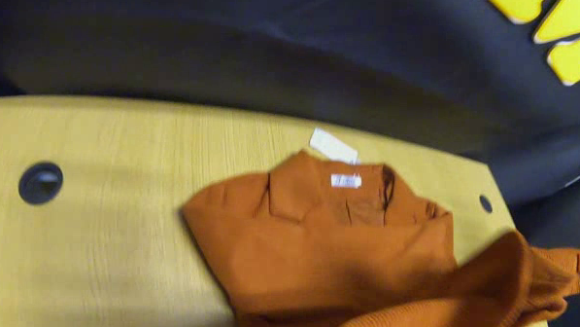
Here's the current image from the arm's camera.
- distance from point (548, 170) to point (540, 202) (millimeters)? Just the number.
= 139
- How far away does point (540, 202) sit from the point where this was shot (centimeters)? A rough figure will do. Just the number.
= 66
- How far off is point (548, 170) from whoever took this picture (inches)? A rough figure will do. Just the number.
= 23
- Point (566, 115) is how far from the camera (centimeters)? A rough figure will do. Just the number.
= 43
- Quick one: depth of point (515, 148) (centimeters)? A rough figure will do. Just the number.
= 55
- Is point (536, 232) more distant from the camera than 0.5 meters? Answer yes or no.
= yes
